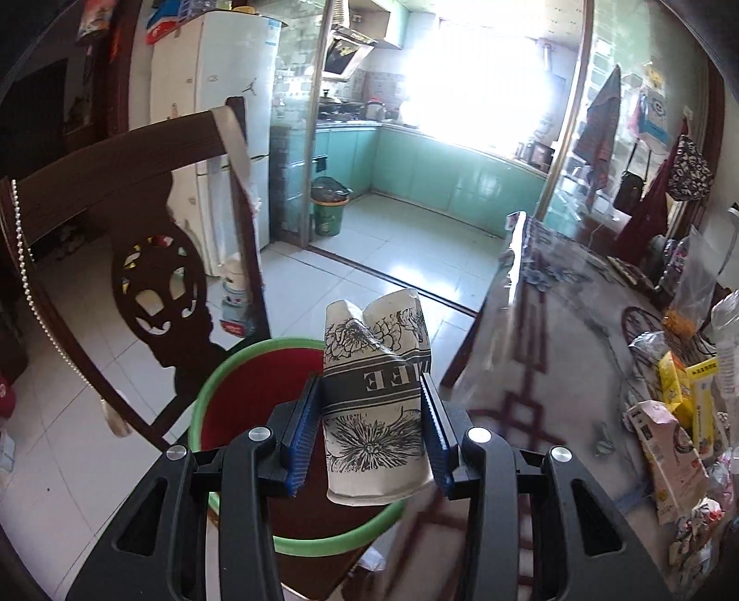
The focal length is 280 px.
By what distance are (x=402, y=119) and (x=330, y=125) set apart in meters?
1.149

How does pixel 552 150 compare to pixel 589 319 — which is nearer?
pixel 589 319

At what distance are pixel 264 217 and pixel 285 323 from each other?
2.494 ft

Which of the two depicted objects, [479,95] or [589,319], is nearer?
[589,319]

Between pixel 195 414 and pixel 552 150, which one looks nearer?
pixel 195 414

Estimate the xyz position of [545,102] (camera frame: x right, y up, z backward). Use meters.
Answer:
(1.700, 2.028, -1.787)

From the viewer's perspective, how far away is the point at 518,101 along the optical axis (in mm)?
1930

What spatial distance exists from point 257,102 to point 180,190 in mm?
603

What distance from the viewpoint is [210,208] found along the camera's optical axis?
0.436 meters

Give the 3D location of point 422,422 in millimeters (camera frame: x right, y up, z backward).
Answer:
(20, -42, -100)

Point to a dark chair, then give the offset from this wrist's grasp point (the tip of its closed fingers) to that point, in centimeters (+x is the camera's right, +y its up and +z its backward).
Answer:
(139, 241), offset (-32.3, 13.3, -16.1)

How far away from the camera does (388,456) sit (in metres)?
0.095

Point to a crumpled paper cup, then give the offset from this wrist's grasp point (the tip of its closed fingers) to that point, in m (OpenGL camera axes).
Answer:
[377, 402], offset (0.003, 0.000, 0.026)

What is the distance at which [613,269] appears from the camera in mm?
560

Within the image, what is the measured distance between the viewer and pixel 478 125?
2.274 metres

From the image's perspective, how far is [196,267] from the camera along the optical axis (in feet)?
1.296

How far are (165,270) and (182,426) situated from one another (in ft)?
2.270

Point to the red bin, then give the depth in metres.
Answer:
(259,398), 0.340 metres

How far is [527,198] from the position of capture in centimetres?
215.5

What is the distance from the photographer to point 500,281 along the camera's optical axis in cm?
41.5
